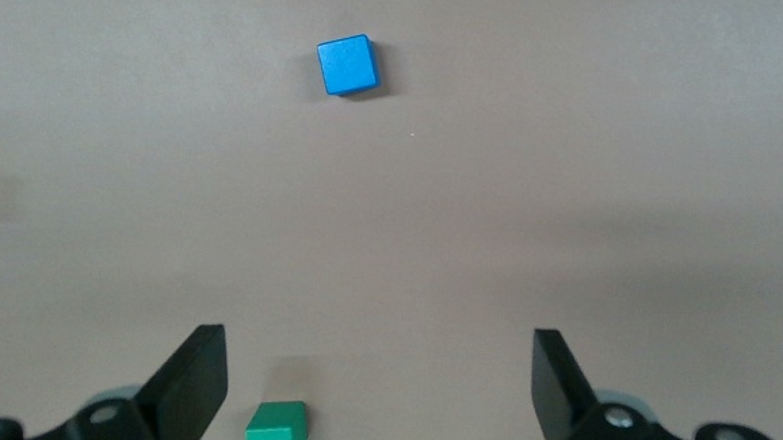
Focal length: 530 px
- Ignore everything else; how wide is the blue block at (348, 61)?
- Something like 50 millimeters.
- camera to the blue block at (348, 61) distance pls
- Around 497 millimeters.
